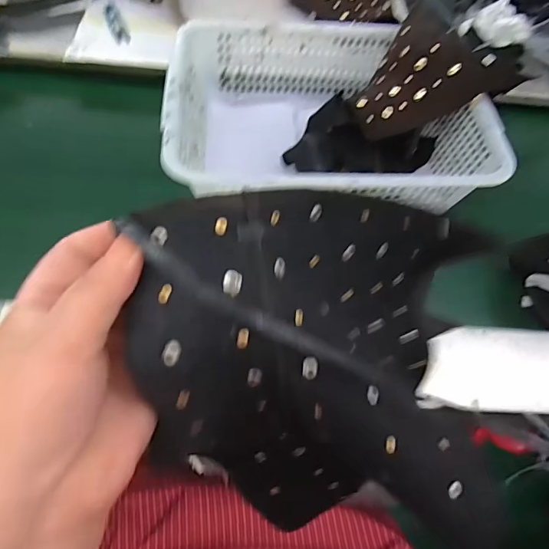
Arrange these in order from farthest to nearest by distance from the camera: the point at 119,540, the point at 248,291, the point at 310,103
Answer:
the point at 310,103, the point at 119,540, the point at 248,291

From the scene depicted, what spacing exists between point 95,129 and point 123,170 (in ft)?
0.261

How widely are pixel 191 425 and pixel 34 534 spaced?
0.069 metres

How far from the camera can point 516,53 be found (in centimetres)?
68.2

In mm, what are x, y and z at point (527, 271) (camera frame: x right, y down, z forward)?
(304, -4, 514)

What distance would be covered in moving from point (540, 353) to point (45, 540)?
0.472 metres

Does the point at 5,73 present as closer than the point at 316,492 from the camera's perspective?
No

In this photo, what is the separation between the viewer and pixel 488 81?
0.512 meters

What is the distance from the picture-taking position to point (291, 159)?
570 mm

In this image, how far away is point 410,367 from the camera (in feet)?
0.949

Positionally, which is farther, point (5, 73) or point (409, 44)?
point (5, 73)

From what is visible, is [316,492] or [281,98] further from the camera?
[281,98]

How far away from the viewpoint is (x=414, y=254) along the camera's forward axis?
10.03 inches

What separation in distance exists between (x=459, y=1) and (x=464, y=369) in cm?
75.8

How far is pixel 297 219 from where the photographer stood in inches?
7.89

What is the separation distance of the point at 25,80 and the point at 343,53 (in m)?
0.504

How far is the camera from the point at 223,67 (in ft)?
2.019

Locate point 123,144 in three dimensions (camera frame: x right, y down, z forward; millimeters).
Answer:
(-253, -218, 719)

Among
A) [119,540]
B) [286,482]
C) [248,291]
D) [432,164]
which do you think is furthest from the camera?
[432,164]

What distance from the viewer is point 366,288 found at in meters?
0.245

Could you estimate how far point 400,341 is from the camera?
0.279m

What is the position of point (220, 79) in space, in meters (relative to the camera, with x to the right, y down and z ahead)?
(-0.079, -0.285, 0.626)

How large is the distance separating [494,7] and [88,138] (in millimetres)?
724
